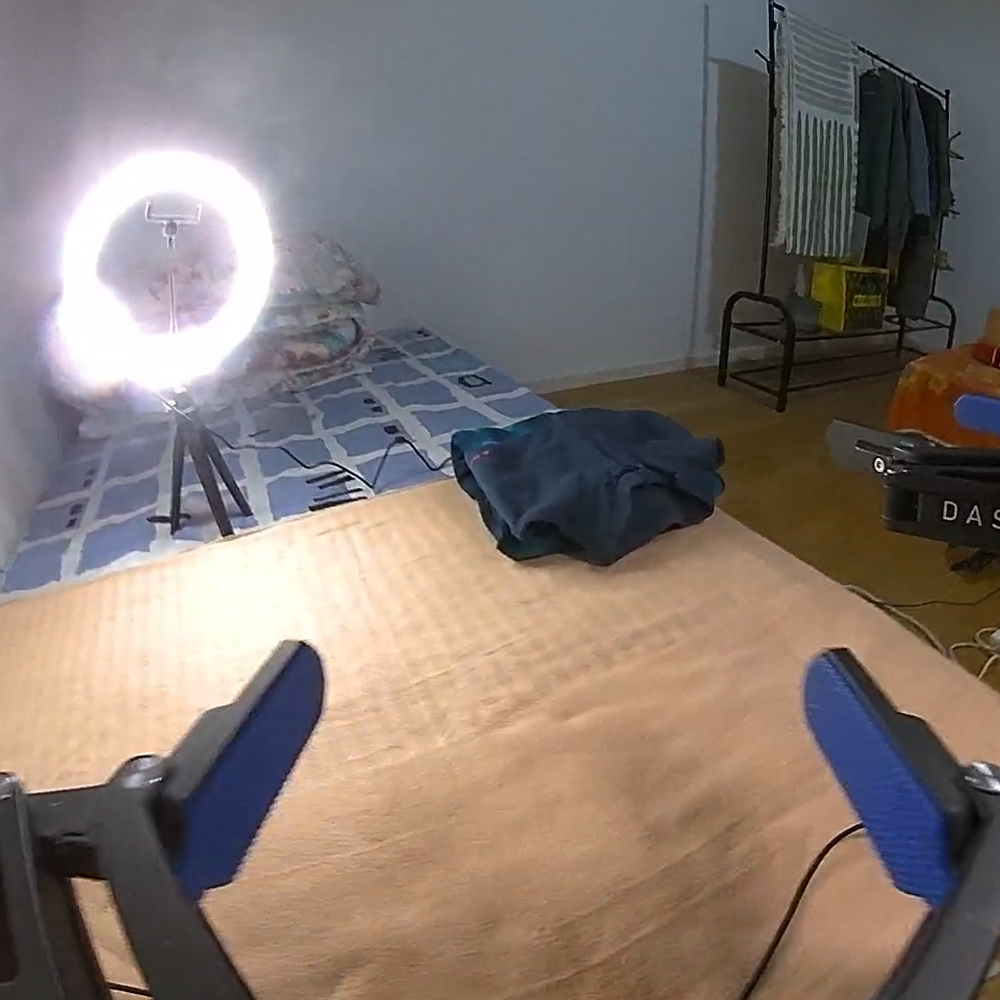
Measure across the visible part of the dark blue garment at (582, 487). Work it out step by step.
Real size ~ 34.1 cm
Edges: (461, 487), (724, 487)
Size in the image = 724 - 461 = 263 px
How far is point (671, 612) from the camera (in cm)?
60.4
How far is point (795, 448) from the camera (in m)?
1.809
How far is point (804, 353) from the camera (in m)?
2.621
